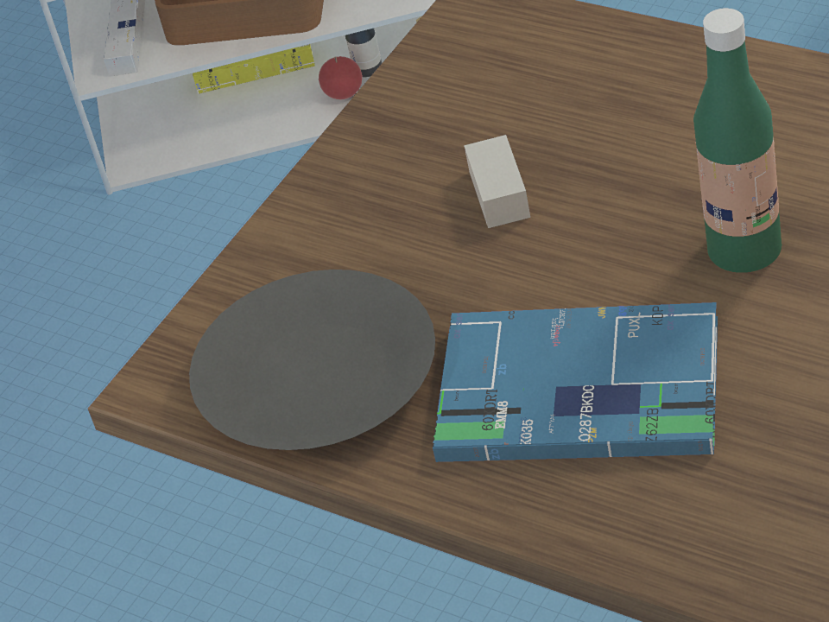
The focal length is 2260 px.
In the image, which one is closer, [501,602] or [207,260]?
[501,602]

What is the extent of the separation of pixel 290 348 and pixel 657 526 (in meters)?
0.361

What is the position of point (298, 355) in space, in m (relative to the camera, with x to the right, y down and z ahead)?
(-0.094, 0.036, 1.830)

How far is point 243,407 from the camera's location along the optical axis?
1.793m

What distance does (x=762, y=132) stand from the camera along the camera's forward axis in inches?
67.99

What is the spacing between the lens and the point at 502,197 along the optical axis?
1.887 meters

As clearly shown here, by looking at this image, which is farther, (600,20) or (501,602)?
(501,602)

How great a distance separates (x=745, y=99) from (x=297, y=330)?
41.3 centimetres

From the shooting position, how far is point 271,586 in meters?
2.809

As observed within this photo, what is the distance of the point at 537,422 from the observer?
171.6 centimetres

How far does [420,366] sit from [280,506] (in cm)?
116.2

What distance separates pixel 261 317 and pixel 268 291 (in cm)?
2.4

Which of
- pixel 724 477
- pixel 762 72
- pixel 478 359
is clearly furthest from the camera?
pixel 762 72

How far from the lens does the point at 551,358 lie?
1.761 m

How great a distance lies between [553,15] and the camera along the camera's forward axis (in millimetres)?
2104

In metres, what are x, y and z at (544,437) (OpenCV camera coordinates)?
(0.098, 0.095, 1.703)

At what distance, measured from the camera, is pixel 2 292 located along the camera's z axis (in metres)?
3.295
